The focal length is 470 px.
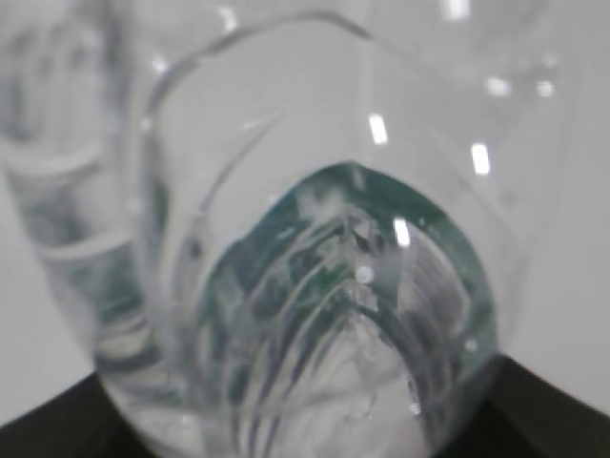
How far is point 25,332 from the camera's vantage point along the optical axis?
0.31 meters

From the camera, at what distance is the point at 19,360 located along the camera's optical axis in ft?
1.02

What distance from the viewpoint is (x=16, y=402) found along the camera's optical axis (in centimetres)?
31.2

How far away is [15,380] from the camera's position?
31.3 centimetres

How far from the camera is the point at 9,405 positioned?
12.30 inches

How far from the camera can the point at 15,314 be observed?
1.032ft

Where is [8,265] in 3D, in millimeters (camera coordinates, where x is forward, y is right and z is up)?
(316, -200, -36)

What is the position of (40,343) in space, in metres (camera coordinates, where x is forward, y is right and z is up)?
(0.310, -0.175, -0.086)

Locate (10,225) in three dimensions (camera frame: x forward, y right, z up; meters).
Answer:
(0.315, -0.198, -0.009)

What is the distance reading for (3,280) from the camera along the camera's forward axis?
1.041 feet

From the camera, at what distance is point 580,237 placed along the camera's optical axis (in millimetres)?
232

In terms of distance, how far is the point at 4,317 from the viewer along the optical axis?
1.039ft
